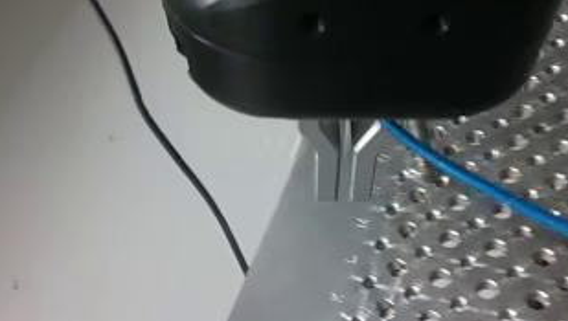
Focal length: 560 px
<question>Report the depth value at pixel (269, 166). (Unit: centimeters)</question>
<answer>116.0 centimeters</answer>
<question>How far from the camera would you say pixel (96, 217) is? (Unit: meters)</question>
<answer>1.253 meters</answer>
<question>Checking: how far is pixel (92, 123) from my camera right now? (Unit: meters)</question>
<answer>1.446 meters</answer>
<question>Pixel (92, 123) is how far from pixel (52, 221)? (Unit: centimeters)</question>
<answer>28.0 centimeters</answer>
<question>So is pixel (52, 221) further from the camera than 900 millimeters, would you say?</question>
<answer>yes</answer>
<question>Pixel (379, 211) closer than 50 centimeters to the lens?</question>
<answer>yes</answer>
